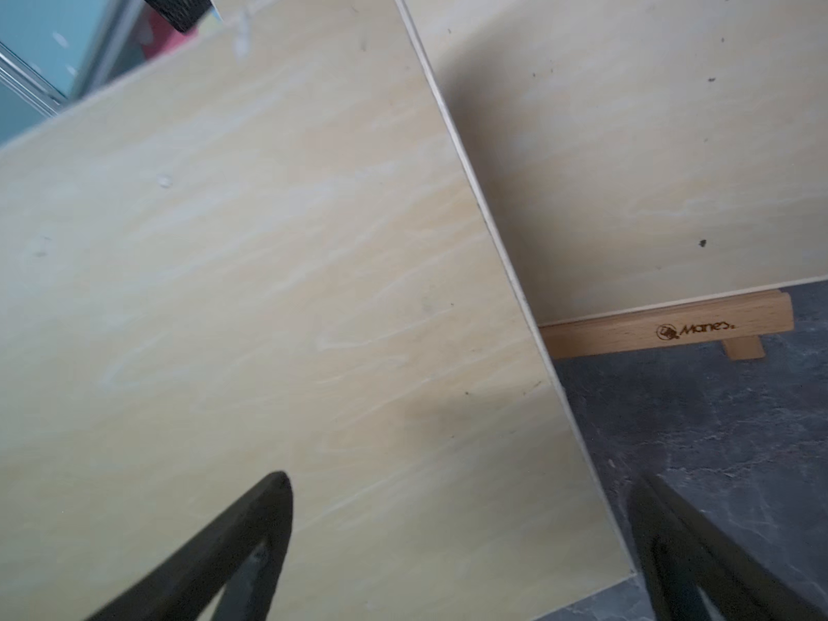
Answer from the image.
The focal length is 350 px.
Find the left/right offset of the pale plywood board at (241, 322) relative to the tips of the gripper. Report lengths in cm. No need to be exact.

9 cm to the left

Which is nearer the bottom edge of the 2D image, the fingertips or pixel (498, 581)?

pixel (498, 581)

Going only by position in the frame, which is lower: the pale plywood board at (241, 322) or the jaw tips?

the jaw tips

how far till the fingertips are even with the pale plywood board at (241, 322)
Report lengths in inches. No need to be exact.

2 in

